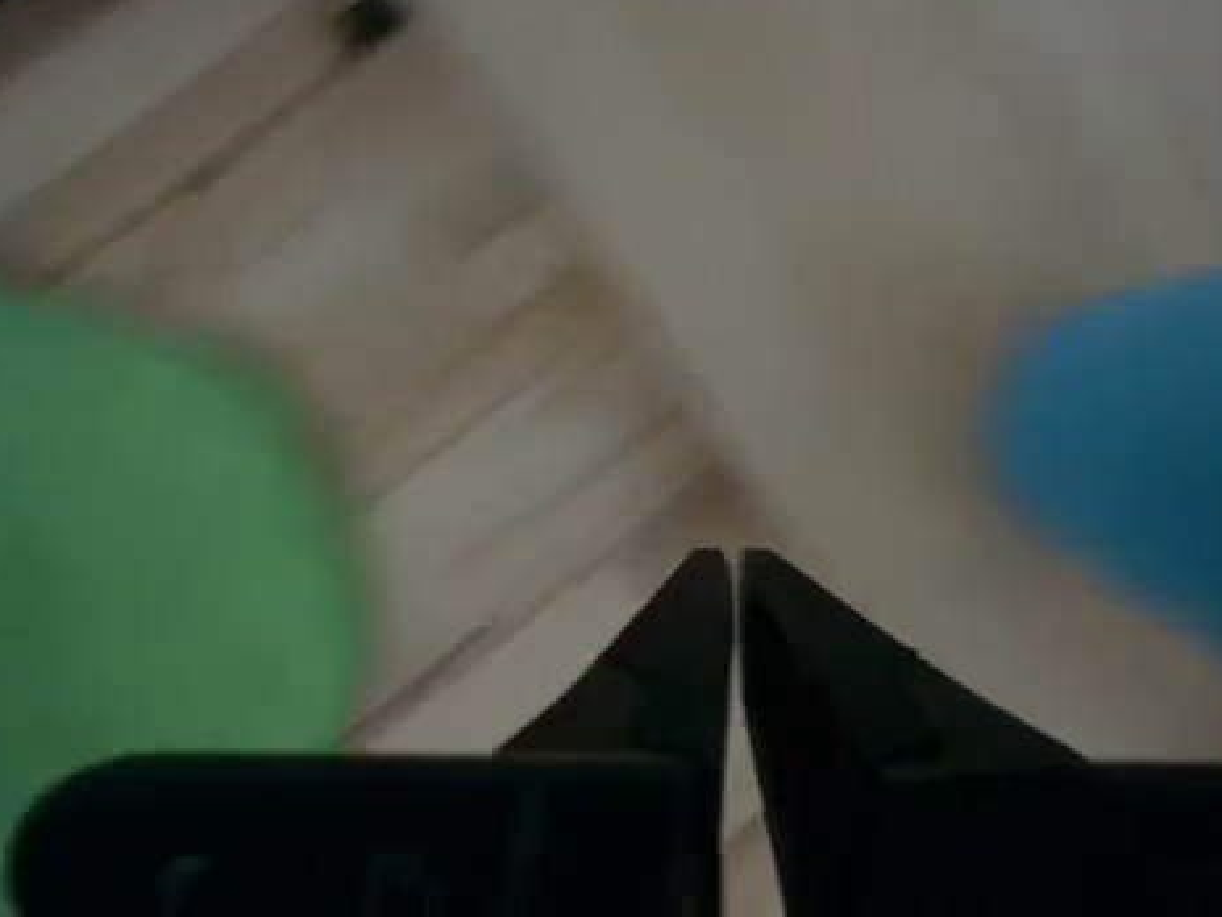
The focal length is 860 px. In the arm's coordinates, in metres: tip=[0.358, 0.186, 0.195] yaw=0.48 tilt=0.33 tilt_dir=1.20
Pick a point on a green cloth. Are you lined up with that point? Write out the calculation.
Green cloth: pixel (90, 583)
Going straight down, the gripper lands at: (555, 433)
Offset right in the image: about -0.149 m
Offset up in the image: about -0.043 m
Image right, in the arm's axes = (cos(yaw), sin(yaw)) = (cos(0.48), sin(0.48)) = (0.887, 0.462)
Image up, in the arm's axes = (-sin(yaw), cos(yaw)) = (-0.462, 0.887)
Move = offset right * image right + offset up * image up = -0.149 * (0.887, 0.462) + (-0.043) * (-0.462, 0.887) = (-0.112, -0.107) m
New position = tip + move = (0.358, 0.186) + (-0.112, -0.107) = (0.246, 0.079) m
Length of the move = sqrt((-0.112)^2 + (-0.107)^2) = 0.155 m
Lined up (within 0.02 m)? 0.155 >= 0.02, so no
